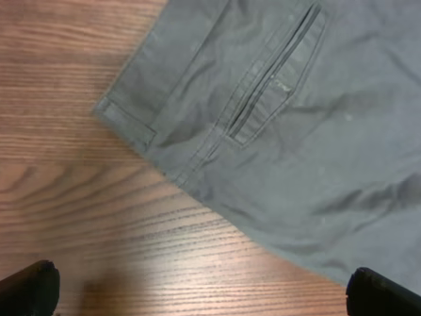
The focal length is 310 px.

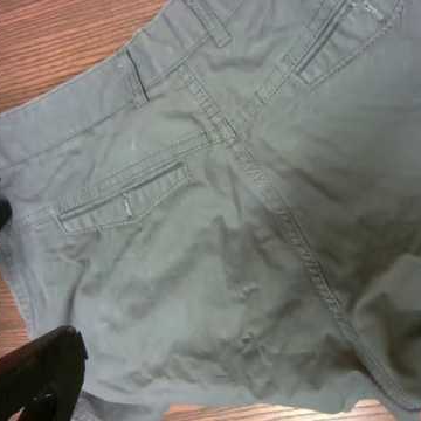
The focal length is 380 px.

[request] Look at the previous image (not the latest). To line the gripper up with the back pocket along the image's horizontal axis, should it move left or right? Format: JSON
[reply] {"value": "right"}
